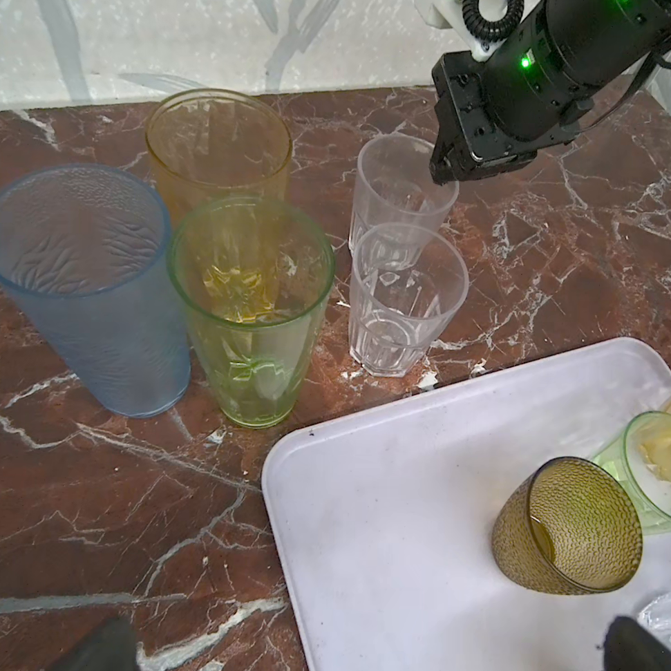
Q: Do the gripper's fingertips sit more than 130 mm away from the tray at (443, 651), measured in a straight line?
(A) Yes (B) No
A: A
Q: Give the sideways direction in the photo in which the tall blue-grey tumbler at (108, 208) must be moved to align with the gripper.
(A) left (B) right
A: B
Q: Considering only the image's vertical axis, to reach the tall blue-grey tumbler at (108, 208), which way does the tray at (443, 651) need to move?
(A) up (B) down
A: A
